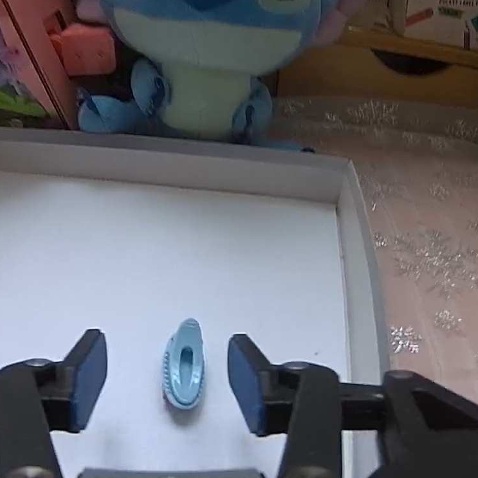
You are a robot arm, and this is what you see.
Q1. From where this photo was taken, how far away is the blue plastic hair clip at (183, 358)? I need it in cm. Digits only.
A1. 19.3

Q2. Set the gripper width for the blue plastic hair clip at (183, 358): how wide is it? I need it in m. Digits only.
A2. 0.016

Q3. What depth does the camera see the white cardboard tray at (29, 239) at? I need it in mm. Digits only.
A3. 269

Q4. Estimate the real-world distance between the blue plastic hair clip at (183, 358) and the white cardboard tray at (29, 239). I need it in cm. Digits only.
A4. 12.5

